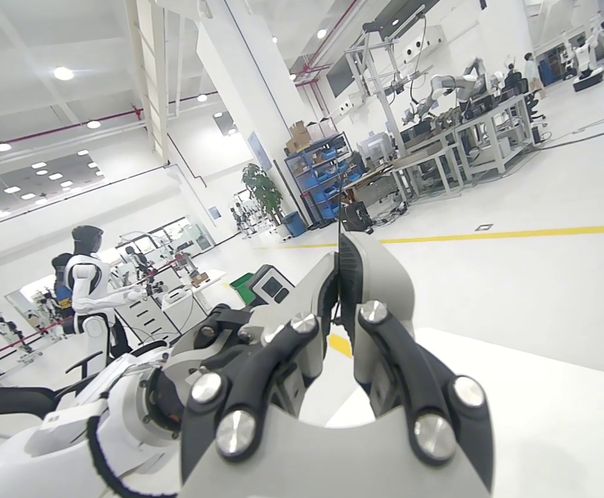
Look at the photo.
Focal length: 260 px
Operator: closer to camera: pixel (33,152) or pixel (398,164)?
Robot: pixel (398,164)
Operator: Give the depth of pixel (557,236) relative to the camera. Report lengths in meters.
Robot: 1.53
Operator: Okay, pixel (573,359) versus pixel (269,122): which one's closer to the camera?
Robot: pixel (573,359)
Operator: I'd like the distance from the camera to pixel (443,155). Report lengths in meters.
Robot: 3.50
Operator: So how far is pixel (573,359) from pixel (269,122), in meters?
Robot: 4.86
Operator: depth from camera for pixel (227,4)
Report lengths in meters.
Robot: 4.31
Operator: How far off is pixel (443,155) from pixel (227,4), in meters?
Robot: 4.09
